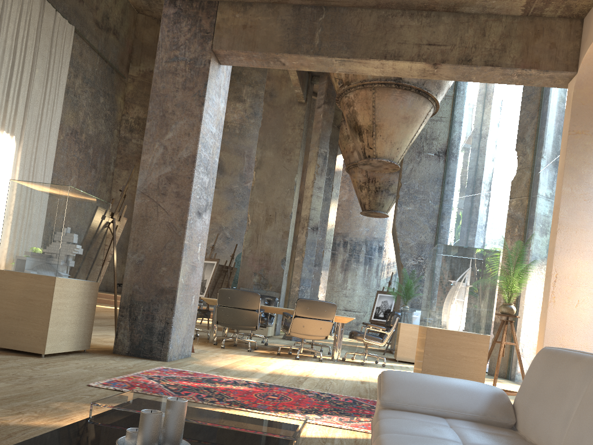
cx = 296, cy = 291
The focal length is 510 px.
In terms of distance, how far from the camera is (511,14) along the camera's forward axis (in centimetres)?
497

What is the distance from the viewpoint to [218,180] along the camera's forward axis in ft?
63.5

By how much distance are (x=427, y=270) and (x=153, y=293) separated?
2705 centimetres

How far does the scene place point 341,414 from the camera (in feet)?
12.3

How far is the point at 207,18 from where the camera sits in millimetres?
5412

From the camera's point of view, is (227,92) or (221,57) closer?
(221,57)

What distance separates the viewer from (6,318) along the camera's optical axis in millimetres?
4550

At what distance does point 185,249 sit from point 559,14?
432cm

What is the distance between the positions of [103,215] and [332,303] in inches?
1955

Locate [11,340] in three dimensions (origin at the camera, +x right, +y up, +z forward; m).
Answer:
(-2.53, -0.44, 4.53)

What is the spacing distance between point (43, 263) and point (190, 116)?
78.4 ft

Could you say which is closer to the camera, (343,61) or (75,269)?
(343,61)

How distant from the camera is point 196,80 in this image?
540cm

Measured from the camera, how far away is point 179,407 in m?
1.64

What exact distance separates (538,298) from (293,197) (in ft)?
50.8

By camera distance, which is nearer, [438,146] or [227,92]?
[227,92]

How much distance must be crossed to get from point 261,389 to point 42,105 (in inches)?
579

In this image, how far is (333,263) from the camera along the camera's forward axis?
1859cm

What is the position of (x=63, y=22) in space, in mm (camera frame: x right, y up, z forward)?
(-7228, 8321, 15782)

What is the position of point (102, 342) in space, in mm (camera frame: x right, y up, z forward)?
(-2383, -623, 6243)

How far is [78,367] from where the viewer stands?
4272mm

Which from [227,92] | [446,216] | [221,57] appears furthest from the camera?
[446,216]

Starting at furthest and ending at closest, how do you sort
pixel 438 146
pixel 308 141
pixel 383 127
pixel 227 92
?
pixel 308 141, pixel 438 146, pixel 383 127, pixel 227 92
